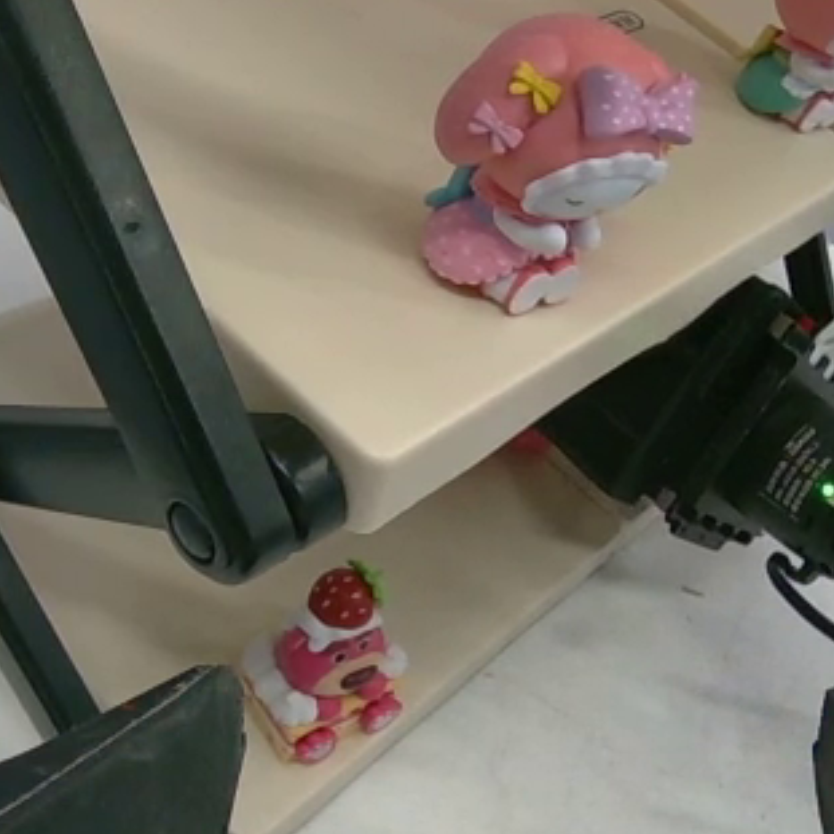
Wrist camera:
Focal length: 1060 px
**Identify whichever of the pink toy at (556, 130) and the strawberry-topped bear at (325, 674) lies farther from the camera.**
The strawberry-topped bear, by depth.

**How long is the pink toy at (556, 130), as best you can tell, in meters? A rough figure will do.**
Approximately 0.06 meters.

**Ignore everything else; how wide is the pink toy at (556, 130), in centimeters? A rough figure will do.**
I'd put it at 4 centimeters.

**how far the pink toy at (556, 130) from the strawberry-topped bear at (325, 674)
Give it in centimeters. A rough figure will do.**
Roughly 21 centimeters.

